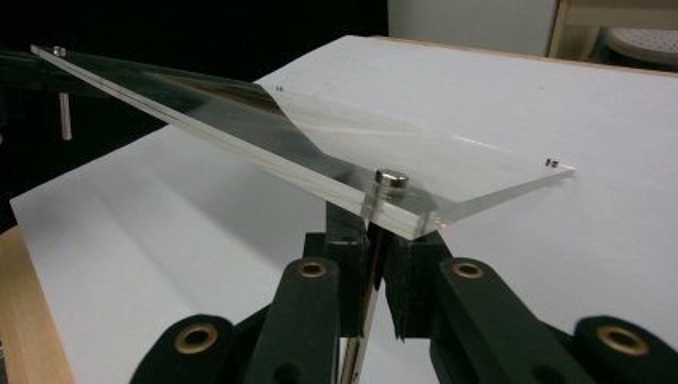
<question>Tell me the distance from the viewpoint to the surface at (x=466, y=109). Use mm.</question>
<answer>340 millimetres</answer>
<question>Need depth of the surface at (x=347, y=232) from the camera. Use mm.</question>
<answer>83 millimetres</answer>
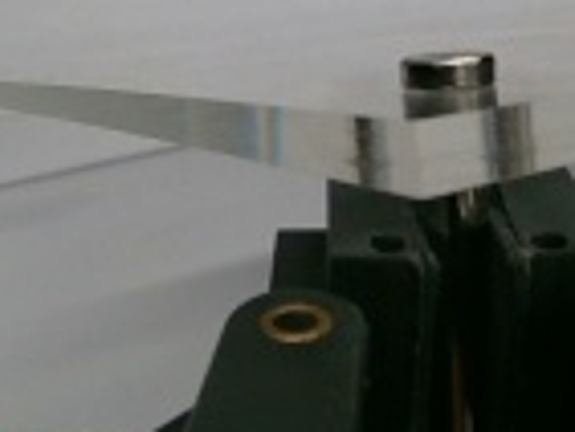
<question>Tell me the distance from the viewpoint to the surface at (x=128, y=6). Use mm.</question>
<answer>391 millimetres</answer>
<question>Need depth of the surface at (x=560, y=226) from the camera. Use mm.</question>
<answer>80 millimetres</answer>
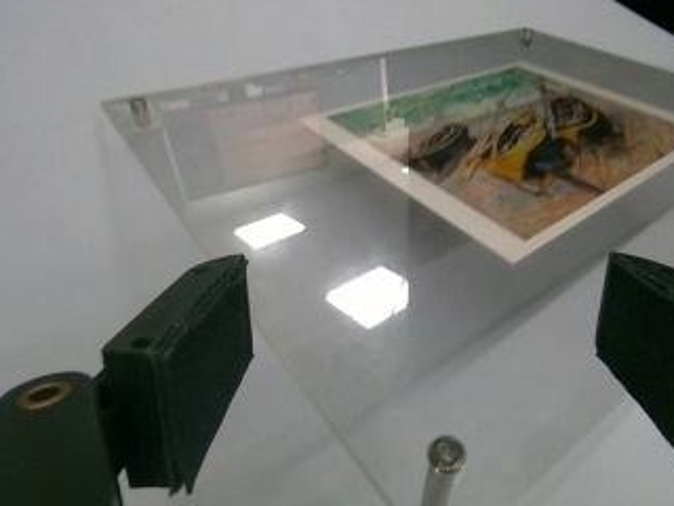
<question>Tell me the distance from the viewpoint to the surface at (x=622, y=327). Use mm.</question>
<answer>84 millimetres</answer>
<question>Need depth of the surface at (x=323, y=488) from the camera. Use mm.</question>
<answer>144 millimetres</answer>
